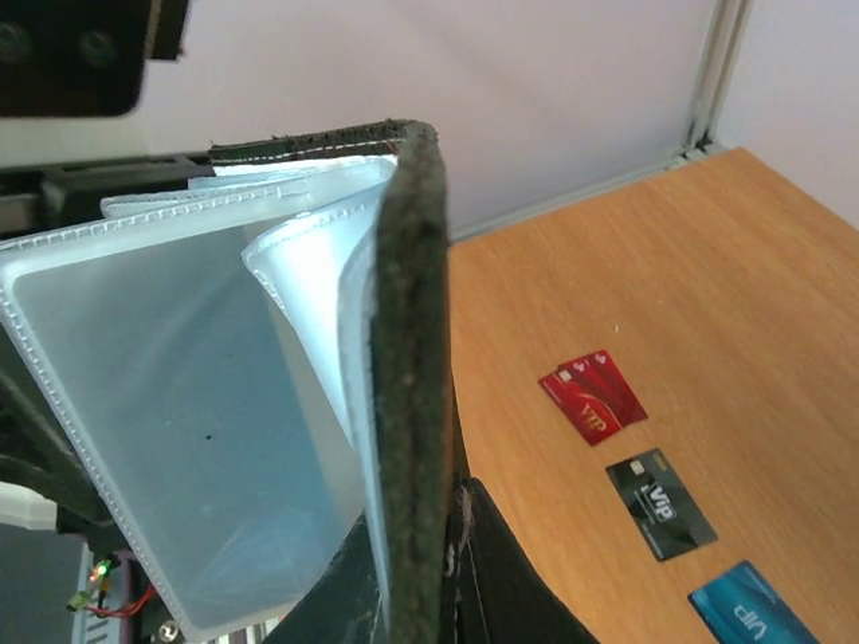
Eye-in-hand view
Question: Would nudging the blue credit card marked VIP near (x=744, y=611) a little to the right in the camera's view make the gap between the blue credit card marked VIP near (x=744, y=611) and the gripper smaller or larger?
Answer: Larger

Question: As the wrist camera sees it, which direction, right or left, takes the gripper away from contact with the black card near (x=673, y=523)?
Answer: Left

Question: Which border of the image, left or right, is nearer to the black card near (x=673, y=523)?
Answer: Right

